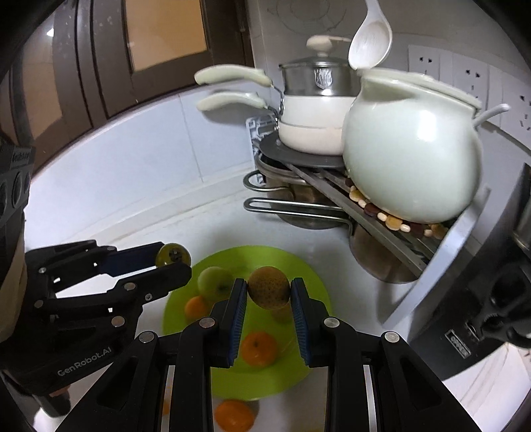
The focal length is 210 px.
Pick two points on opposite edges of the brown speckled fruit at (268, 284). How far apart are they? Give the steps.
Real size ≈ 2.7 cm
Endpoints: (268, 266), (268, 310)
Apparent size = 310 − 266 = 44 px
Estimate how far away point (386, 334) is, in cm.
6.4
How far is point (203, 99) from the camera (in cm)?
30.2
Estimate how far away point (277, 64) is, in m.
0.323
